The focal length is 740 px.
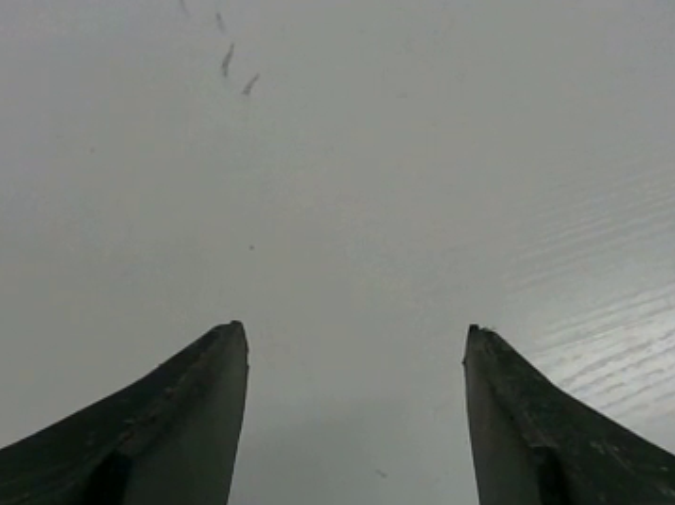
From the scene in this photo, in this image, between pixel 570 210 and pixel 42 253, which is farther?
pixel 42 253

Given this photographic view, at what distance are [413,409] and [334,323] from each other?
0.048 metres

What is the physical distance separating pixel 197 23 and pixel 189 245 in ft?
0.353

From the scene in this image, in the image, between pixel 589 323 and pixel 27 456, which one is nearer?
pixel 27 456

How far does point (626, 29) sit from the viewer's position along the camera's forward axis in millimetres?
320

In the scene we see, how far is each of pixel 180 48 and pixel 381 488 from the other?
0.217 meters

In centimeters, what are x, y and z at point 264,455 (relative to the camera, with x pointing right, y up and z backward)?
(-2.9, -8.2, -30.2)

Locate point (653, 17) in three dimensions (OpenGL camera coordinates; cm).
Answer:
(14.1, 10.5, -32.0)

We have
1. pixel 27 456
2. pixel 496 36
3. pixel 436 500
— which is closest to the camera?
pixel 27 456

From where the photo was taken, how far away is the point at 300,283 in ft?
1.037

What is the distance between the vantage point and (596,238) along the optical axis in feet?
0.992

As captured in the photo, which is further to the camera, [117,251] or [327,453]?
[117,251]

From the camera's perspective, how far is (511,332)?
0.299m

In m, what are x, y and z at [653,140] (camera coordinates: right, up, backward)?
(0.136, 0.048, -0.308)

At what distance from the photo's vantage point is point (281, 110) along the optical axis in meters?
0.335

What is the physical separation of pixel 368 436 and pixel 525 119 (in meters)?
0.151

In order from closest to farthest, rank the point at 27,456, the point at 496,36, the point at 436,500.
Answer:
1. the point at 27,456
2. the point at 436,500
3. the point at 496,36

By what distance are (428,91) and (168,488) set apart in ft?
0.852

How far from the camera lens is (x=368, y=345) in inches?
12.06

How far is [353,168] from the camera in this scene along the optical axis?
1.064ft

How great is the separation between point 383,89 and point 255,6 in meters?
0.075

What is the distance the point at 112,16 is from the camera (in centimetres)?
35.8

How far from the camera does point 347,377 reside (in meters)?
0.305
